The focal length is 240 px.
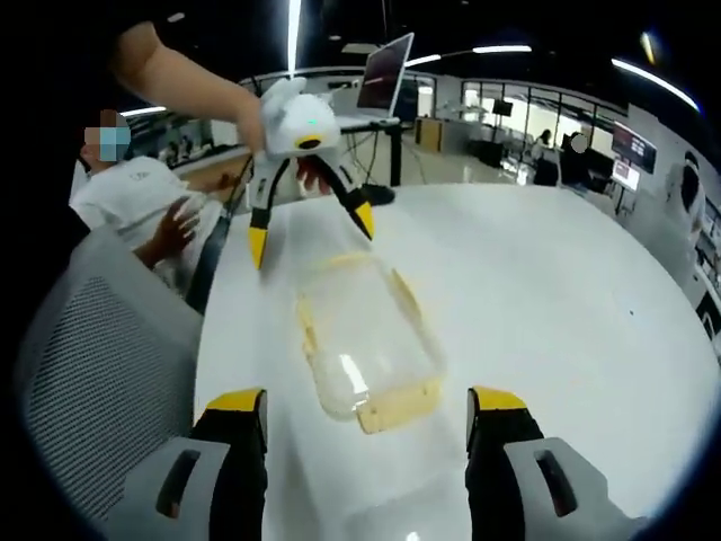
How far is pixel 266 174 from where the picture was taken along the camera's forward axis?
23.1cm

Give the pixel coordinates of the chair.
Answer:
(101, 372)

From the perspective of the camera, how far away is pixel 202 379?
0.174 metres

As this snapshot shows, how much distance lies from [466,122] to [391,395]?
16.276ft

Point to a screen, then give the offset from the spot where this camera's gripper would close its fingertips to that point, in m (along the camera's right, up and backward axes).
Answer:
(384, 74), offset (0.044, 0.597, -0.339)

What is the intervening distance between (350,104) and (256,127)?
4684 mm

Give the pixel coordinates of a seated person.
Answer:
(134, 192)

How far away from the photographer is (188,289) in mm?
543

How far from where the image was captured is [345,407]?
0.166 m

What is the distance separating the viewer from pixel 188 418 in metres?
0.152

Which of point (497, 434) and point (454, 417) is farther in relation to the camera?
point (454, 417)

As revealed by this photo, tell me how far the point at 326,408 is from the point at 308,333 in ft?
0.257

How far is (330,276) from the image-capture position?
0.283m

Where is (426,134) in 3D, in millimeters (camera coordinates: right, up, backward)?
(1226, 2802, -3985)

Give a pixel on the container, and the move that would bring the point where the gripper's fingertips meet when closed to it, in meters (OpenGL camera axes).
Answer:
(366, 349), offset (-0.009, -0.010, -0.079)

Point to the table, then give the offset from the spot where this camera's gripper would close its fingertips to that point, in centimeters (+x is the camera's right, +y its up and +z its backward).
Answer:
(564,294), offset (27.1, 3.0, -11.9)

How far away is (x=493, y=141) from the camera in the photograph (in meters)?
3.601

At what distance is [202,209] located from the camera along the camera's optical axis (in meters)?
0.614

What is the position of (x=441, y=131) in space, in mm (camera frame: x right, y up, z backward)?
(1444, 2736, -3711)

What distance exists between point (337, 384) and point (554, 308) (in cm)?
27.3

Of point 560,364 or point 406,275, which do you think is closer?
point 560,364

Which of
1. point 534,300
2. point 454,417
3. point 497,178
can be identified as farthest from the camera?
point 497,178
